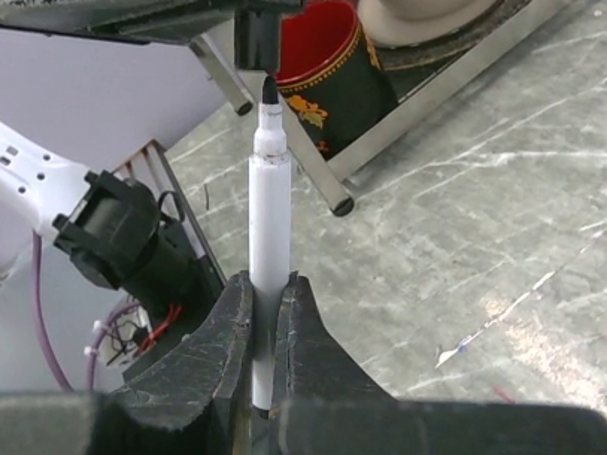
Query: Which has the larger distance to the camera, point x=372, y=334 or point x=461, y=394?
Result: point x=372, y=334
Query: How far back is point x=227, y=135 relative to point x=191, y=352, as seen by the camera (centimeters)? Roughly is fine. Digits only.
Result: 65
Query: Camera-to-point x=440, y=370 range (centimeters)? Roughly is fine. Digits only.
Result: 41
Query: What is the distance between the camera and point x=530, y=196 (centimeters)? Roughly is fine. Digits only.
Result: 46
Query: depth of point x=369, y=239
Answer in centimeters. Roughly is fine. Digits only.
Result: 52
